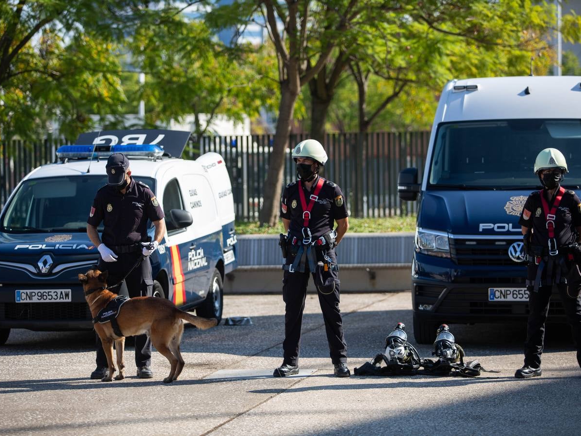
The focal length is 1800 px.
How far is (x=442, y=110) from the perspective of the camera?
19.5m

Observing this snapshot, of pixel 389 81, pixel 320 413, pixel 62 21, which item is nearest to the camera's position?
pixel 320 413

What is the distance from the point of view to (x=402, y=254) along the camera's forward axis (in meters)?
28.4

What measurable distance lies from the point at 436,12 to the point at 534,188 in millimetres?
16660

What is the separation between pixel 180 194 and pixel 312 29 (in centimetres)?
1675

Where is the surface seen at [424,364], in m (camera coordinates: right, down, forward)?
(1.12, 1.22, 15.02)

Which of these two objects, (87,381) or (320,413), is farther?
(87,381)

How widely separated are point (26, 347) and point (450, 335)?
523 cm

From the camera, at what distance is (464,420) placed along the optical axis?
1170cm

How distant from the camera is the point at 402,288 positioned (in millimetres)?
28345

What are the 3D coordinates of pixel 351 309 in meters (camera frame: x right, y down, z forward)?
(0.82, 1.23, 24.17)

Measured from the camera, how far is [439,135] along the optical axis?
19.2 meters

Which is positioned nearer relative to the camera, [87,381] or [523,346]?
[87,381]

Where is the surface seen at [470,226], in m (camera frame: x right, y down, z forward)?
(1.68, 0.08, 16.77)

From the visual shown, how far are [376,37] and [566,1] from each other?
3.54m

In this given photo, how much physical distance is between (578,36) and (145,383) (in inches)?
1014

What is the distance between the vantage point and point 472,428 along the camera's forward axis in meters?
11.3

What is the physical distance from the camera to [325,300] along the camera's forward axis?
14.7 m

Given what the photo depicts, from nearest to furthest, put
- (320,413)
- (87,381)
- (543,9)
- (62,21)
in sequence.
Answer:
1. (320,413)
2. (87,381)
3. (62,21)
4. (543,9)

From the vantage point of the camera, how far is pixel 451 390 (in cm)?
1363

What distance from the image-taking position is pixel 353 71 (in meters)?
47.6

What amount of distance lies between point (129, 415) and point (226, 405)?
88 centimetres

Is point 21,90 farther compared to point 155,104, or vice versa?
point 155,104
